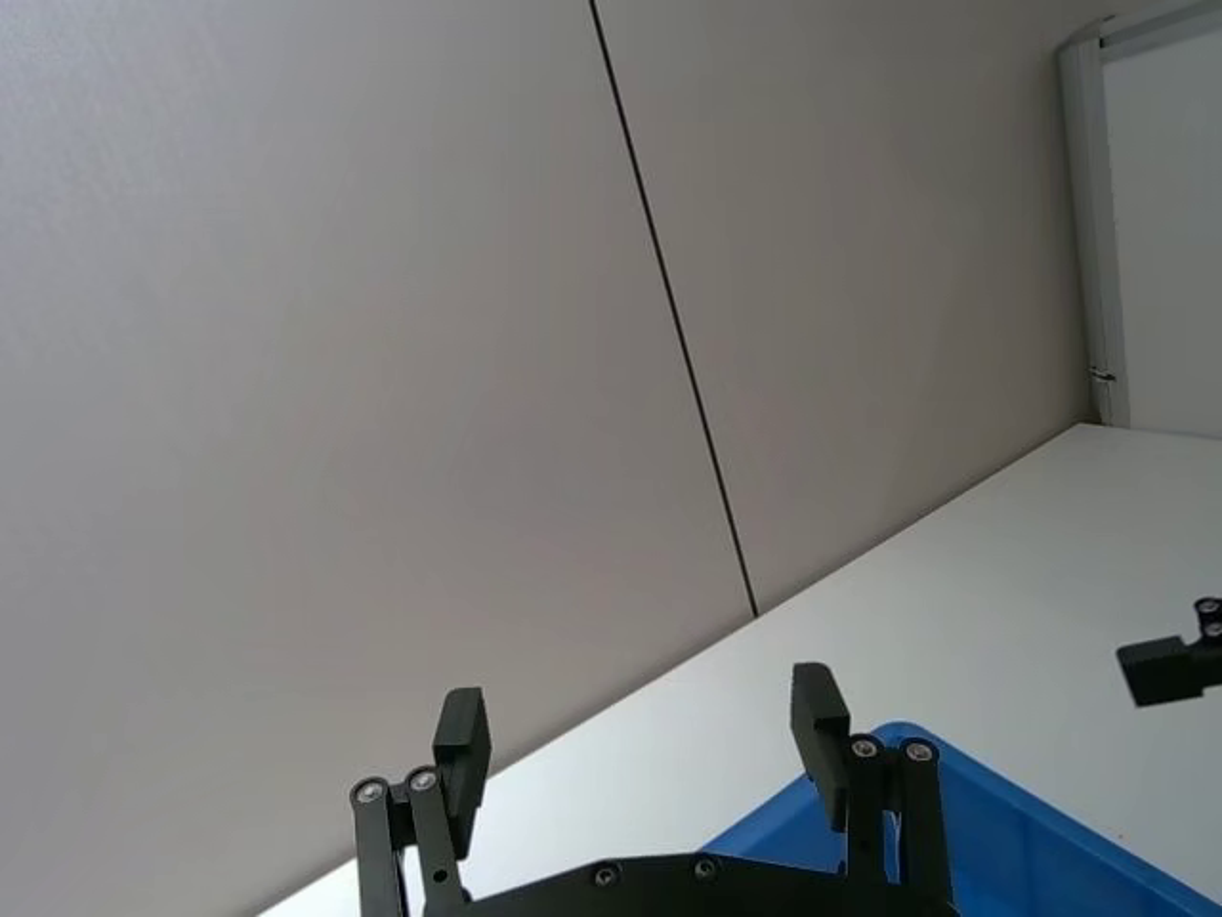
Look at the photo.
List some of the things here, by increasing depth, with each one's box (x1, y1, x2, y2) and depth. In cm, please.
- blue plastic bin: [706, 722, 1222, 917], 31.1 cm
- whiteboard: [1104, 29, 1222, 436], 60.7 cm

